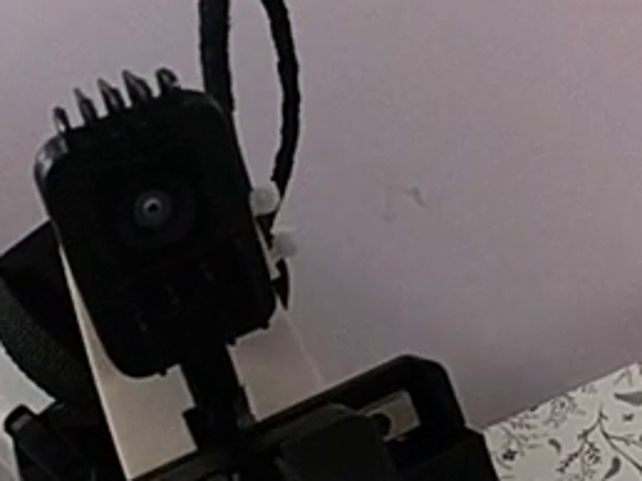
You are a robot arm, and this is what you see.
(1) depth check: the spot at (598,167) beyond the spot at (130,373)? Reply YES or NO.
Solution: YES
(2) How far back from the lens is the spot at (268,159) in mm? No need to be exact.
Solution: 682 millimetres
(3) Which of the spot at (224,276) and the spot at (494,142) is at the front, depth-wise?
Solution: The spot at (224,276)
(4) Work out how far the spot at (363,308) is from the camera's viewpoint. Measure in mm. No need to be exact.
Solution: 735 millimetres
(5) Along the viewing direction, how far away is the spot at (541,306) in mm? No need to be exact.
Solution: 750 millimetres
